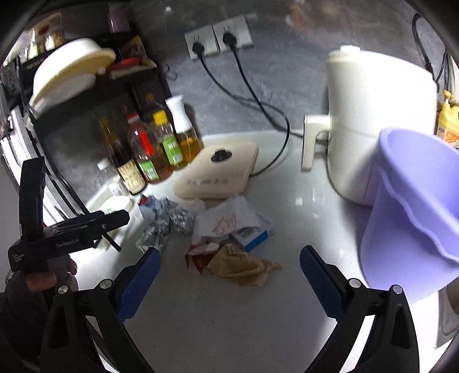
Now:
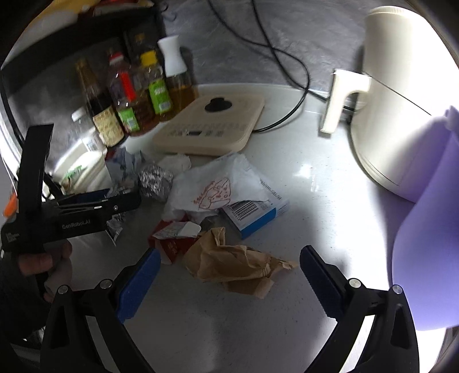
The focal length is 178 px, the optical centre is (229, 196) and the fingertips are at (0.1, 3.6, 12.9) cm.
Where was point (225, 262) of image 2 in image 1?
[235, 263]
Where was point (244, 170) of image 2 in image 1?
[244, 207]
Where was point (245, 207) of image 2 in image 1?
[246, 231]
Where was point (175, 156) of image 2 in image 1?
[193, 200]
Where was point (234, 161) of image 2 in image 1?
[237, 201]
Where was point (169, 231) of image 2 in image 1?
[198, 250]
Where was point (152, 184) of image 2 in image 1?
[181, 222]
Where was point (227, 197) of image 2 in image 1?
[234, 226]
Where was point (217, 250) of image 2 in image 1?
[230, 256]
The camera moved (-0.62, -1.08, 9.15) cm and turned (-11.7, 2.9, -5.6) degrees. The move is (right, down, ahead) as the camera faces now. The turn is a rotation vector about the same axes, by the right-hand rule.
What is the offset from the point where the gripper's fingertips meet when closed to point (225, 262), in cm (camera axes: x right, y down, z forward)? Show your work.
Match in image 1: (235, 263)
Lens distortion: small
Corrected for the turn = (235, 263) rotated by (11.7, -2.9, 5.6) degrees = (221, 224)
Shift in y = 224 - 262 = -38 px
Pixels from centre = 224 - 196 = 28 px
Depth = (focal length * move down - pixels from centre * move ahead) / shift = (178 * (-1.08) - 28 * 9.15) / (-38) = (-192.24 - 256.2) / (-38) = -448.44 / (-38) = 11.8 cm
Right of the camera: about -0.2 cm
Down from the camera: about 4.6 cm
From the fingertips = (right, down, depth) - fingertips = (-0.2, 4.6, 11.8) - (0.1, 3.6, 12.9) = (-0.3, 1.0, -1.1) cm
Would the fingertips close on that exact spot? yes
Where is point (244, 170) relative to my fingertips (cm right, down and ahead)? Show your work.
Match in image 1: (244, 207)
Lens distortion: small
Corrected for the turn = (244, 207) rotated by (11.7, -2.9, 5.6) degrees = (236, 172)
Shift in x = 236 - 244 = -8 px, too small to triangulate
Depth by eye: about 18.8 cm
Right of the camera = (x - centre x) * depth / focal length = (244 - 229) * 18.8 / 178 = 1.6 cm
Down from the camera = (y - centre y) * depth / focal length = (170 - 196) * 18.8 / 178 = -2.7 cm
From the fingertips = (right, down, depth) - fingertips = (1.6, -2.7, 18.8) - (0.1, 3.6, 12.9) = (1.5, -6.3, 5.9) cm
Would the fingertips close on that exact spot? no
